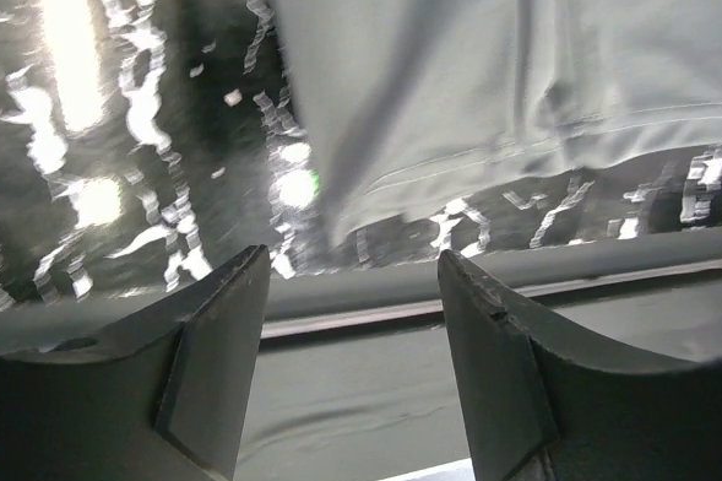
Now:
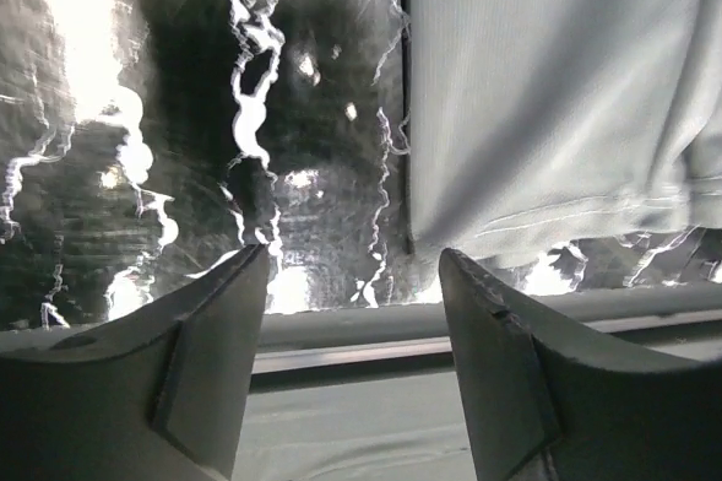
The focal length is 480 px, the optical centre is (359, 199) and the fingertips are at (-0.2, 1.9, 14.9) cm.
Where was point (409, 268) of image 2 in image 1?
[317, 235]
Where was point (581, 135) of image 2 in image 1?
[449, 89]
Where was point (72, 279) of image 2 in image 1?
[2, 265]
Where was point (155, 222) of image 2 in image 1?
[69, 209]
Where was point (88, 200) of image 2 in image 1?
[6, 192]
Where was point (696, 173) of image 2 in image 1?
[566, 117]
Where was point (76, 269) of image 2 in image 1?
[6, 255]
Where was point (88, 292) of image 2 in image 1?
[20, 276]
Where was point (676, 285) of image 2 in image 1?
[584, 244]
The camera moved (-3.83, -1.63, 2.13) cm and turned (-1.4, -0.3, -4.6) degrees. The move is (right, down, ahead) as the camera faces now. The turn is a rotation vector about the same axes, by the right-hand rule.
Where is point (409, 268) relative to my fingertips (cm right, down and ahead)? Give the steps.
In image 1: (317, 235)
Lens distortion: small
Corrected for the turn = (317, 235) rotated by (1.4, 0.3, 4.6) degrees = (317, 220)
Shift in x = 317 - 409 = -92 px
Pixels from centre = 317 - 359 = -42 px
Depth = (focal length * move right - pixels from centre * move ahead) / shift = (480 * (-3.83) - (-42) * 2.13) / (-92) = (-1838.4 - (-89.46)) / (-92) = -1748.94 / (-92) = 19.0 cm
Right of the camera = (x - centre x) * depth / focal length = (409 - 359) * 19.0 / 480 = 2.0 cm
Down from the camera = (y - centre y) * depth / focal length = (268 - 199) * 19.0 / 480 = 2.7 cm
From the fingertips = (right, down, depth) - fingertips = (2.0, 2.7, 19.0) - (-0.2, 1.9, 14.9) = (2.2, 0.8, 4.1) cm
Between the fingers? no
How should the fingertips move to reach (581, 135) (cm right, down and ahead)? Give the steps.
In image 1: (449, 89)
Lens distortion: small
Corrected for the turn = (449, 89) rotated by (1.4, 0.3, 4.6) degrees = (461, 84)
Shift in x = 461 - 581 = -120 px
Pixels from centre = 461 - 359 = 102 px
Depth = (focal length * move right - pixels from centre * move ahead) / shift = (480 * (-3.83) - 102 * 2.13) / (-120) = (-1838.4 - 217.26) / (-120) = -2055.66 / (-120) = 17.1 cm
Right of the camera = (x - centre x) * depth / focal length = (581 - 359) * 17.1 / 480 = 7.9 cm
Down from the camera = (y - centre y) * depth / focal length = (135 - 199) * 17.1 / 480 = -2.3 cm
From the fingertips = (right, down, depth) - fingertips = (7.9, -2.3, 17.1) - (-0.2, 1.9, 14.9) = (8.1, -4.2, 2.2) cm
Between the fingers? no
